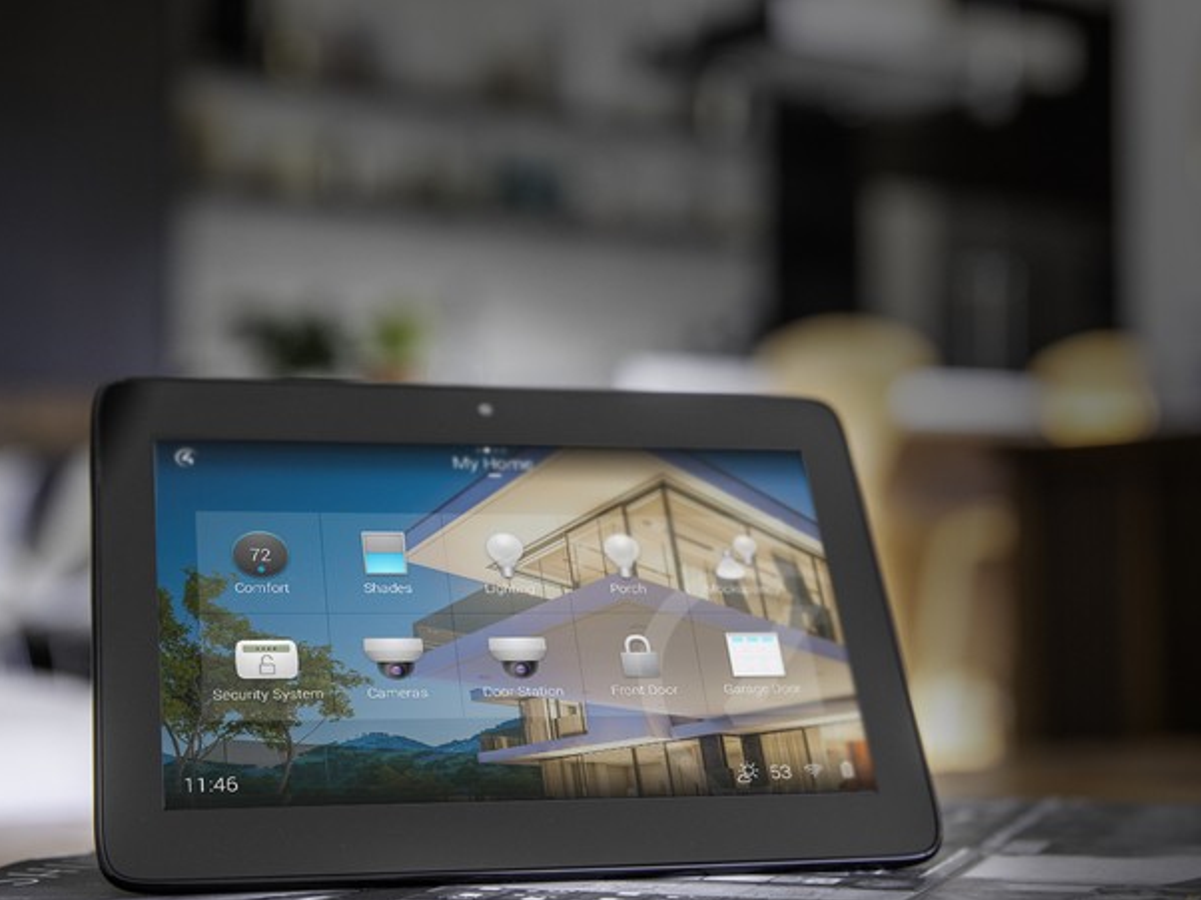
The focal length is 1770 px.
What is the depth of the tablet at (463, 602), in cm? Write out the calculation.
Edges: (90, 634), (899, 634)
Real size ≈ 22.5 cm
Size in pixels = 899 − 90 = 809 px
Depth = focal length × real size / size in pixels = 1770 × 22.5 / 809 = 49.2 cm
